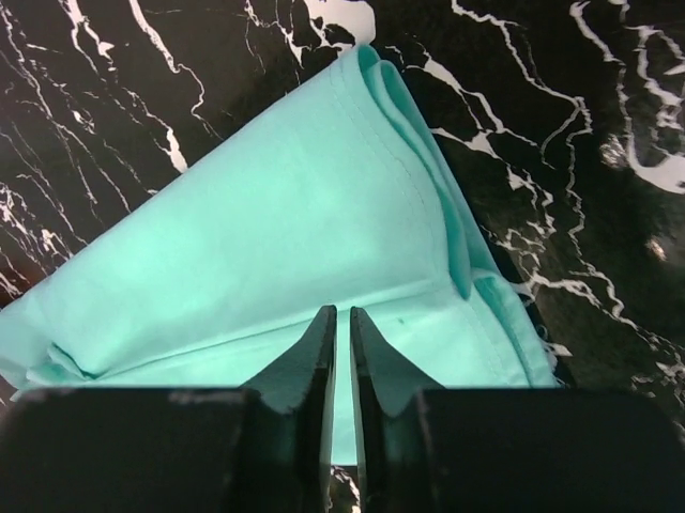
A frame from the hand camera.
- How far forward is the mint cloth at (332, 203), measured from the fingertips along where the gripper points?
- 65 mm
